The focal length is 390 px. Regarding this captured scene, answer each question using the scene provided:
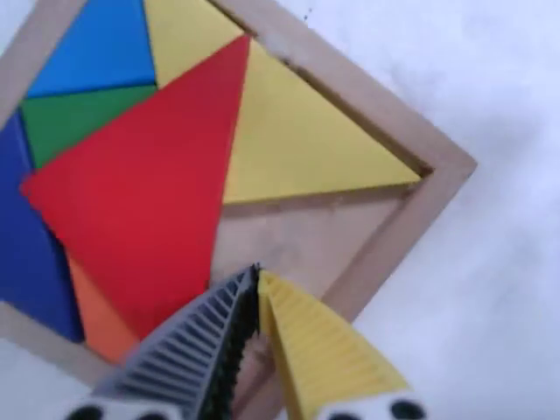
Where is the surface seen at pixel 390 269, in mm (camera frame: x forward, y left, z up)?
(119, -33, -18)

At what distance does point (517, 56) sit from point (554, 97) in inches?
0.68

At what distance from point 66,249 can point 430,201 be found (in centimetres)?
10.6

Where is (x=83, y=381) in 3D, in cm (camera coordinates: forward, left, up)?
(11.8, 5.9, -5.1)

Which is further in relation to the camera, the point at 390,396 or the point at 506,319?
the point at 506,319

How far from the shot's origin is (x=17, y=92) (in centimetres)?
10.6

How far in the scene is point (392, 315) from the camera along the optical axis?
0.13m

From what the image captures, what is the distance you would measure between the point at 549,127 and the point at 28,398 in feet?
0.61

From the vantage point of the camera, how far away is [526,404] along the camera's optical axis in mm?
134

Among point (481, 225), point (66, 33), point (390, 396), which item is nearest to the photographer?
point (390, 396)

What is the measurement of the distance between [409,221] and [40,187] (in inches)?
4.12

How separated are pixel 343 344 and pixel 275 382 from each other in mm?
37

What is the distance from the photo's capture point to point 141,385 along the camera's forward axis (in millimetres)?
81

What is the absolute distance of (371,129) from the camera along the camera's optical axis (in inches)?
4.48

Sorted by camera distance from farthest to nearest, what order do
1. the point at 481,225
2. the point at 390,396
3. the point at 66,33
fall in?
the point at 481,225 → the point at 66,33 → the point at 390,396

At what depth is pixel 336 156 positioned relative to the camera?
11.3cm

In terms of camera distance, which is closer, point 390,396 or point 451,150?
point 390,396

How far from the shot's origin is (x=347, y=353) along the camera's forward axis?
92 mm

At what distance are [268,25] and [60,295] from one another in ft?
0.31

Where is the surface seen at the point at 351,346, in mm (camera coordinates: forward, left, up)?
(94, -17, -32)

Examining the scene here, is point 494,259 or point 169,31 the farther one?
point 494,259

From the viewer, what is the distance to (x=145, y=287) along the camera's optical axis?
114mm

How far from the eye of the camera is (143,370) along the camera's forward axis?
85 mm
